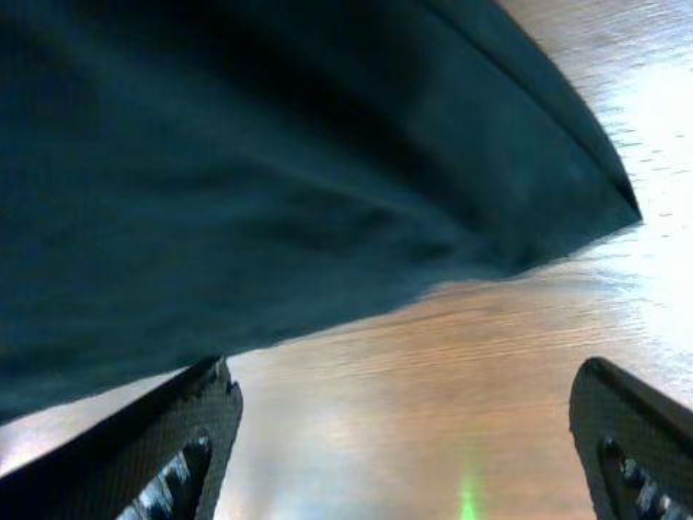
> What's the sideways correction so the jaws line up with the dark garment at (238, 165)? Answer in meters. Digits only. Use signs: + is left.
+0.047
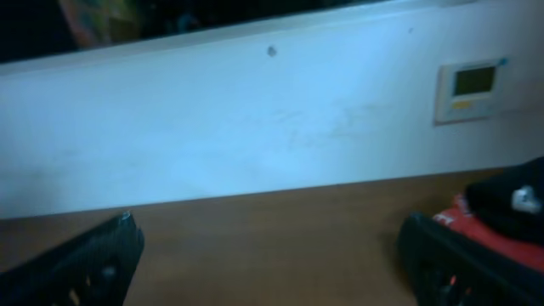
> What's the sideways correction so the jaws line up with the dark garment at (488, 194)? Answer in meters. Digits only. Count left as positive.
-0.268
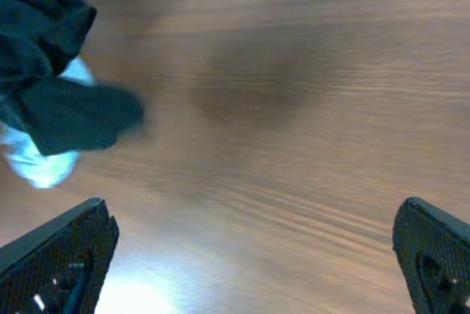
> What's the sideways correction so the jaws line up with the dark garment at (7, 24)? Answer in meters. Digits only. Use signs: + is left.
+0.205
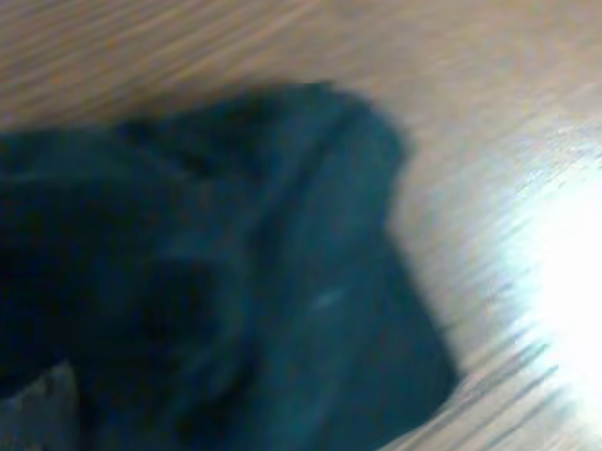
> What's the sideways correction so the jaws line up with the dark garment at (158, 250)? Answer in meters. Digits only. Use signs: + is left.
+0.058
